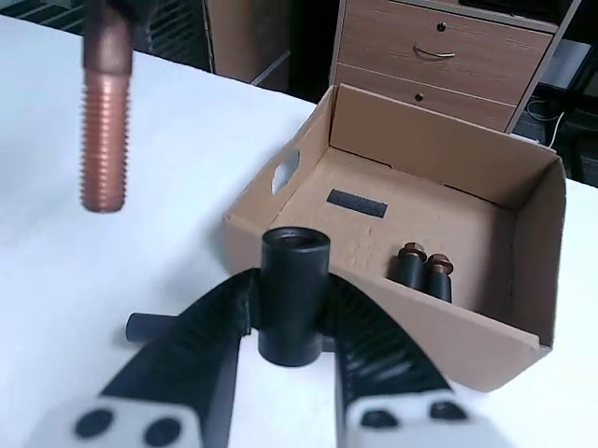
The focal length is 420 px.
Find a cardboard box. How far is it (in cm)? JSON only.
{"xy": [468, 190], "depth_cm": 37.2}
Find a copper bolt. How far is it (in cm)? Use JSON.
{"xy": [108, 28], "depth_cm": 8.6}
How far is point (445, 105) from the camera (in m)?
1.114
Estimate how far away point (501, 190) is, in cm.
35.8
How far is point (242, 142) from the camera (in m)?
0.409
